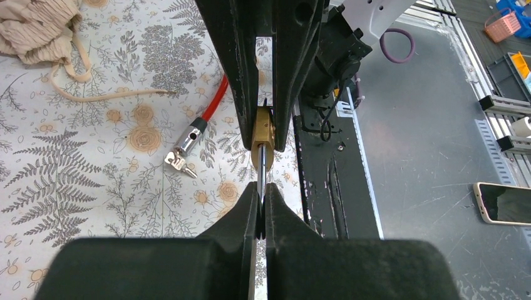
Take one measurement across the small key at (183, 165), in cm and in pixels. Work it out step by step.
Real span ≈ 5.0 cm
Endpoints: (167, 154), (197, 175)
Span in the image = √((197 − 167)² + (175 − 154)²) = 37 px
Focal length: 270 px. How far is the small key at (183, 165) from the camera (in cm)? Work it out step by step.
Distance = focal length × real span / span in the image = 270 × 5.0 / 37 = 36.5 cm
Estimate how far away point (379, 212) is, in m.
0.447
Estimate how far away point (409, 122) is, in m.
0.557
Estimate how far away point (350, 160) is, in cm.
47.2
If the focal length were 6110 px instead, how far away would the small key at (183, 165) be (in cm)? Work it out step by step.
Distance = focal length × real span / span in the image = 6110 × 5.0 / 37 = 825.7 cm
